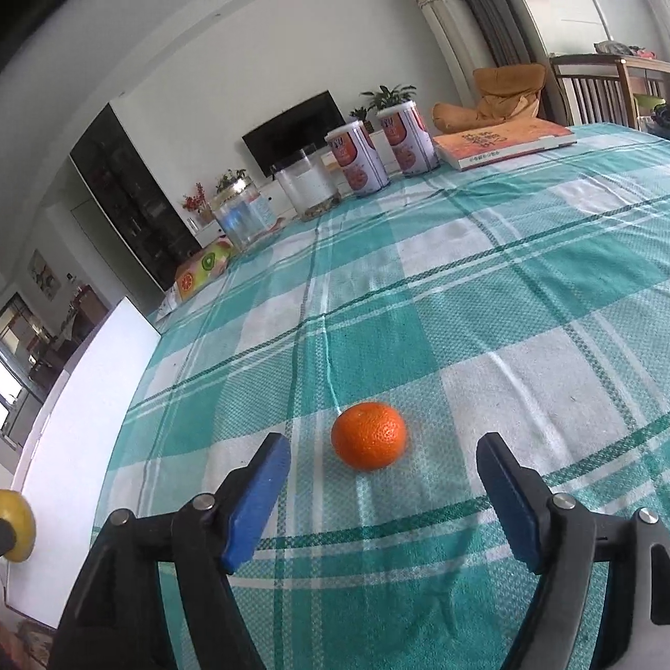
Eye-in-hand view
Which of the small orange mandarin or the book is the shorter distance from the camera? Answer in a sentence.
The nearer one is the small orange mandarin.
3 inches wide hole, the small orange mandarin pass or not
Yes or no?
yes
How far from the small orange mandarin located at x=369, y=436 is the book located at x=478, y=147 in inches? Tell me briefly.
About 17 inches apart.
